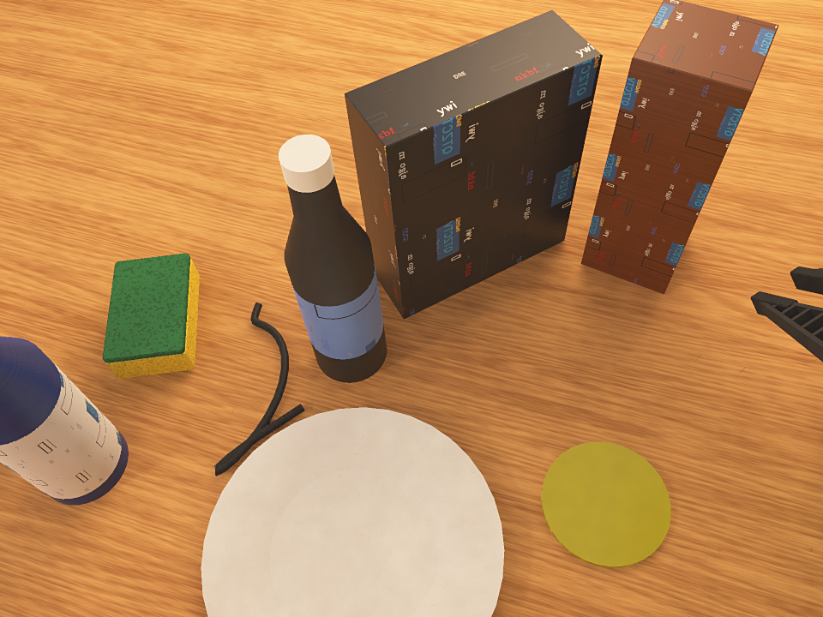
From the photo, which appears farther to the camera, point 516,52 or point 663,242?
point 663,242

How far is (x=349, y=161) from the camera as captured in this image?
28.78 inches

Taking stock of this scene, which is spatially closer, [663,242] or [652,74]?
[652,74]

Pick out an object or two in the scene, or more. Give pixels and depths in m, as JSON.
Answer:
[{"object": "coaster", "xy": [605, 505], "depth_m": 0.527}]

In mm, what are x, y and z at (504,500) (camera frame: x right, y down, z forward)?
(69, 141, 537)

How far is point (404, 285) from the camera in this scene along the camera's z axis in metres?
0.59

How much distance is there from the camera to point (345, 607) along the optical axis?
1.633 ft

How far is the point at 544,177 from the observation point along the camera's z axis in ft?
1.87

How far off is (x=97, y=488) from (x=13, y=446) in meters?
0.10

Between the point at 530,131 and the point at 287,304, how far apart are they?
26.0 centimetres

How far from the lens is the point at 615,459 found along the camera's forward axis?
54.5cm

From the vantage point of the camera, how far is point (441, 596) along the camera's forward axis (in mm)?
495

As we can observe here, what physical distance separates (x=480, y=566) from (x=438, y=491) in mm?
62

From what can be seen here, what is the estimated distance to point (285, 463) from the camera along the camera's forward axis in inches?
21.59

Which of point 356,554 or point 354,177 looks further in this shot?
point 354,177

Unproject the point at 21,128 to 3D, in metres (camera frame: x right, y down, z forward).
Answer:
(-0.419, -0.193, 0.780)

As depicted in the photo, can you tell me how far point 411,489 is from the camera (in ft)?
1.77

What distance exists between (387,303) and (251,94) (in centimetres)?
31.7
